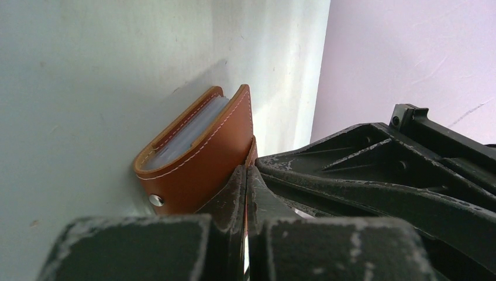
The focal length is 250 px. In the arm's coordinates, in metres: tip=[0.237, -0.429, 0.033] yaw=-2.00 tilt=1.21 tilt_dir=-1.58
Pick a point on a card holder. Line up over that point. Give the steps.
Card holder: pixel (181, 184)
Going straight down, the gripper lands at: (246, 171)
Error right in the image ≈ -0.048 m
Error up in the image ≈ 0.022 m (as if seen from straight overhead; perspective puts the point's pixel below the landing spot)
Image right, in the arm's axes = (cos(yaw), sin(yaw)) = (cos(-2.00), sin(-2.00)) = (-0.416, -0.909)
Image up, in the arm's axes = (-sin(yaw), cos(yaw)) = (0.909, -0.416)
Move = error right × image right + error up × image up = -0.048 × (-0.416, -0.909) + 0.022 × (0.909, -0.416) = (0.040, 0.034) m
Goal = tip + move = (0.237, -0.429) + (0.040, 0.034) = (0.277, -0.395) m
Length of the move = √(0.040² + 0.034²) = 0.052 m
Already lined up (within 0.02 m)? 0.052 ≥ 0.02, so no
